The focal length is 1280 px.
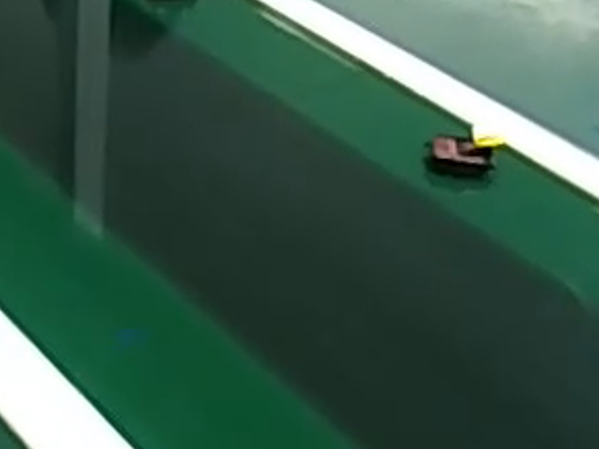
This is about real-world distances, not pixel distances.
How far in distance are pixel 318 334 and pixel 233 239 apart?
5.14 inches

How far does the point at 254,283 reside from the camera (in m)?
0.874

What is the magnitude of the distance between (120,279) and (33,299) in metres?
0.050

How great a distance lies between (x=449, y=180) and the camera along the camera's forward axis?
88.1 centimetres

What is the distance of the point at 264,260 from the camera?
0.877m

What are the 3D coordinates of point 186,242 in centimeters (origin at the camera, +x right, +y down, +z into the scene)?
(-8.4, 1.3, 94.4)

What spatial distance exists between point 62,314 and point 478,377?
22.5 cm

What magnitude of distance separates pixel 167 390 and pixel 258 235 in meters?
0.274

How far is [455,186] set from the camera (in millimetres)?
877

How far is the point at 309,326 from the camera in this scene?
2.681 feet

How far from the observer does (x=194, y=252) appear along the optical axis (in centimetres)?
93.1

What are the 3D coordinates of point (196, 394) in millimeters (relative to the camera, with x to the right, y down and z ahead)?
(-51, 84, 629)

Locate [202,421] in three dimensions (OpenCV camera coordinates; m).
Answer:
(-0.047, 0.095, 0.613)

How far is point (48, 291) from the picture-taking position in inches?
27.53

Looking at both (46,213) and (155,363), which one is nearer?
(155,363)

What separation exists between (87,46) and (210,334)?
0.713 m

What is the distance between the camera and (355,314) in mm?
792

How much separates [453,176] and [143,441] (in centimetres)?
36.0

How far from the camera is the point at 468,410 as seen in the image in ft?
2.227
